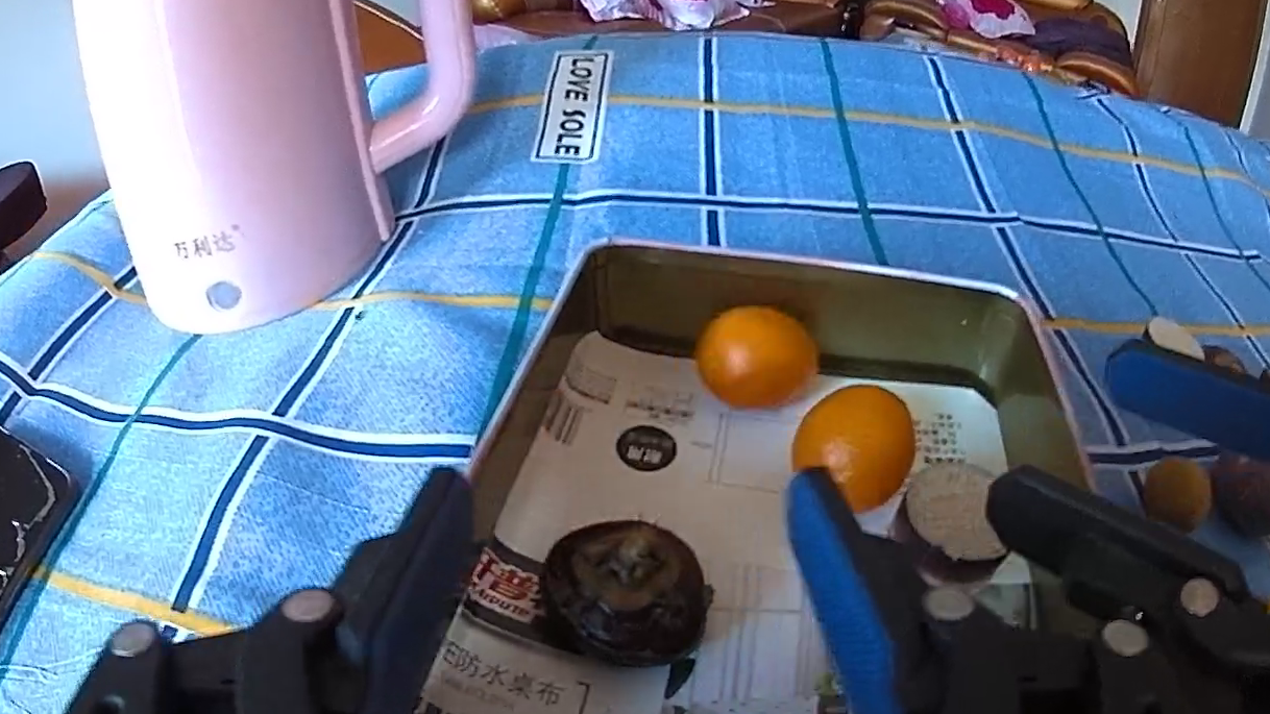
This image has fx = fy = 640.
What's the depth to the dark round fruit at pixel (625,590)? About 13.3 centimeters
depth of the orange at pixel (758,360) About 19.0 centimeters
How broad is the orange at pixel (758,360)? About 3.9 centimeters
